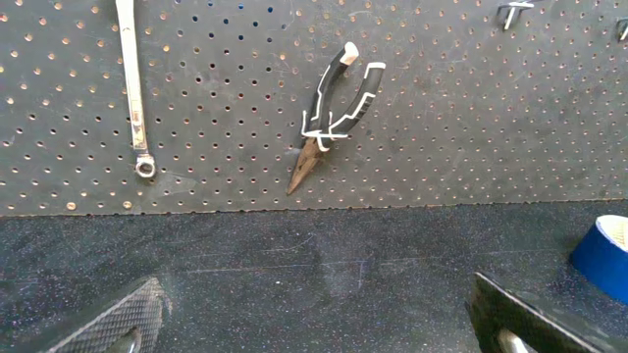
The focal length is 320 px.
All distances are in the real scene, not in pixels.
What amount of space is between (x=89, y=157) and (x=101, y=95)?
2.48 inches

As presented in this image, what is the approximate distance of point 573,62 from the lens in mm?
363

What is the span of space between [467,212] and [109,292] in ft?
1.306

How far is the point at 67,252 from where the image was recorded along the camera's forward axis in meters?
0.282

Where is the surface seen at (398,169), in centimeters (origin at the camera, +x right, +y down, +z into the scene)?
(10.9, -1.0, 37.7)

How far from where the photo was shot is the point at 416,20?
310 mm

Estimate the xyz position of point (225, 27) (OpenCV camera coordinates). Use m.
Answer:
(-0.073, -0.132, 0.280)

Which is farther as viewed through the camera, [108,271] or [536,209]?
[536,209]

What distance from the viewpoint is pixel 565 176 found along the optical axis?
17.11 inches

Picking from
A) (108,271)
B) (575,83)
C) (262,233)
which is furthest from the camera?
(575,83)

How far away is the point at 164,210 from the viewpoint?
340 millimetres

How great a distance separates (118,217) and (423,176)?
346 mm

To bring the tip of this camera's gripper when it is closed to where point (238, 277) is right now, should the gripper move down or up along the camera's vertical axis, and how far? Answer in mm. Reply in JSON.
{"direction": "down", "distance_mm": 53}

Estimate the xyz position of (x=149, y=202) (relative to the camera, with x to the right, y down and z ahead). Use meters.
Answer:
(-0.166, 0.026, 0.333)

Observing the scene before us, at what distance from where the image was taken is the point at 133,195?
327 millimetres

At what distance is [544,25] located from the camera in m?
0.337

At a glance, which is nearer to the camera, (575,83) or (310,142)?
(310,142)

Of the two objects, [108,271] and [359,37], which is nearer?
[108,271]

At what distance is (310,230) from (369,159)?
10.6 centimetres

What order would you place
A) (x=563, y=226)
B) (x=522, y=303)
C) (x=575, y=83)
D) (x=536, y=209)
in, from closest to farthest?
(x=522, y=303)
(x=575, y=83)
(x=563, y=226)
(x=536, y=209)

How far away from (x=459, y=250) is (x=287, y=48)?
275mm

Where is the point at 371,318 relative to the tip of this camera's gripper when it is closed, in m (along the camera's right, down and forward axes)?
(0.052, 0.080, 0.163)

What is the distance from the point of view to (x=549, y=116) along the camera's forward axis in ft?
1.272

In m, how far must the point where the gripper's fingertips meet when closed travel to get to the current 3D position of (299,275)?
0.201

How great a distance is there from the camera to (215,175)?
0.335 meters

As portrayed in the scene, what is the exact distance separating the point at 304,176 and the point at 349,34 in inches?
5.92

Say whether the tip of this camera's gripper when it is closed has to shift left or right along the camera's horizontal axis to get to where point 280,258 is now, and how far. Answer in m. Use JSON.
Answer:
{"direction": "left", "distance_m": 0.026}
